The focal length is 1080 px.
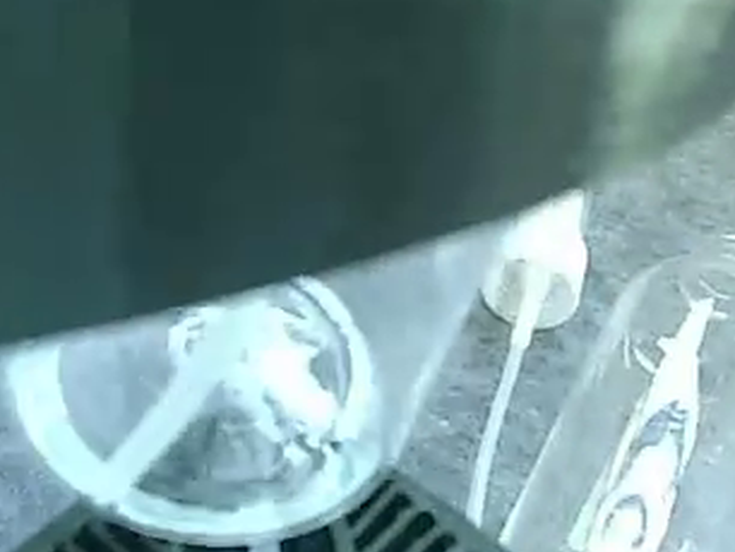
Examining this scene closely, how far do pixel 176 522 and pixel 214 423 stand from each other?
0.033 ft

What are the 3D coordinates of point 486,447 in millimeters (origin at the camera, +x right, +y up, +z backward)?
(26, -38, -240)

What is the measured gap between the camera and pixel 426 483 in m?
0.231

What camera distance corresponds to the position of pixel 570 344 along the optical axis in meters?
0.264

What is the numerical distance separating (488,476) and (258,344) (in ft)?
0.445

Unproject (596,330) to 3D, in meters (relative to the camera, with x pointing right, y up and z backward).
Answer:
(0.057, -0.013, -0.269)

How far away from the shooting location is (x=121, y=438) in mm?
106

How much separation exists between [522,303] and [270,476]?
0.533ft

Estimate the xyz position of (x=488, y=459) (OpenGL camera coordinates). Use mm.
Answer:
(26, -40, -238)

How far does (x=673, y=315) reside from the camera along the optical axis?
0.278 meters

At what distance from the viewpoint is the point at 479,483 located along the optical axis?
9.20 inches

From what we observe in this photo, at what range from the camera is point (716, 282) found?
290mm

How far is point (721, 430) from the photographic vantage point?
0.844ft

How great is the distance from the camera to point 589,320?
0.270 meters

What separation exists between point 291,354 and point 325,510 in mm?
16

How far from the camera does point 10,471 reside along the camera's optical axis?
0.694ft
